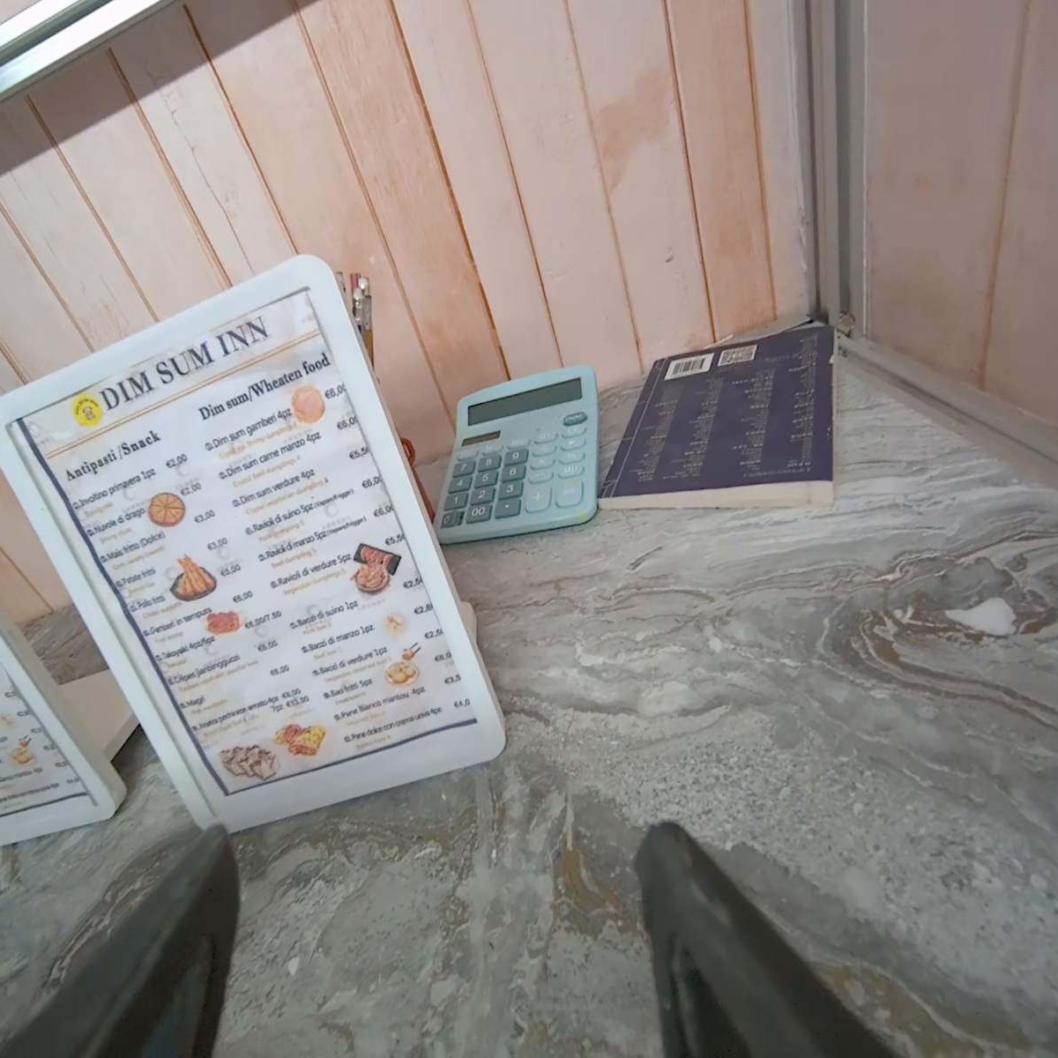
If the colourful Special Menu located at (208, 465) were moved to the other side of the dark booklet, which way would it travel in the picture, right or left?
right
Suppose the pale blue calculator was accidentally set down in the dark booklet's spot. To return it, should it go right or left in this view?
left
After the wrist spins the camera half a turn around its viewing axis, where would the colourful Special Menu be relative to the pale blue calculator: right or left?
right
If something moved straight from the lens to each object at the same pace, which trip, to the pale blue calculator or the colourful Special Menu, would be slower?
the pale blue calculator
